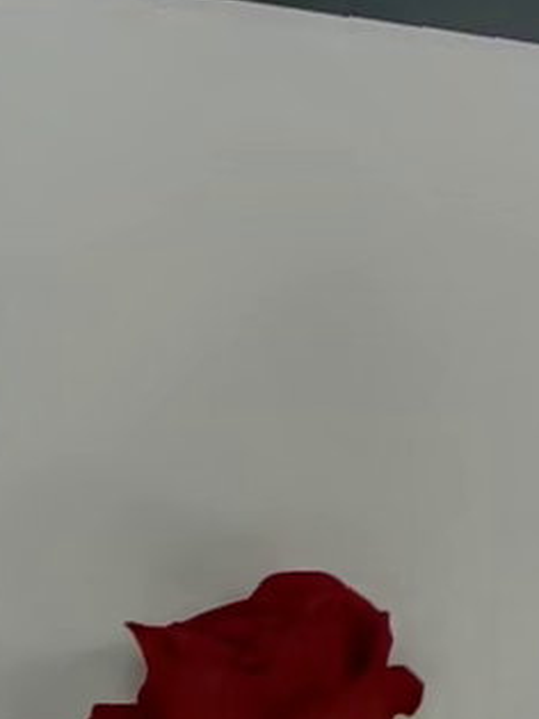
> Distance of the surface at <508, 124> from the lens?
1: 34.6 centimetres
2: 59.3 centimetres
3: 20.2 centimetres
1
> Give me the range from the camera to the surface at <350, 660>.
1: 22.1 centimetres
2: 33.8 centimetres
3: 51.7 centimetres
1
> The surface at <537, 462> or the surface at <220, 651>: which one is nearer the camera?
1: the surface at <220, 651>
2: the surface at <537, 462>
1
> Range to the surface at <14, 156>?
1: 42.7 centimetres
2: 30.0 centimetres
3: 60.7 centimetres
2
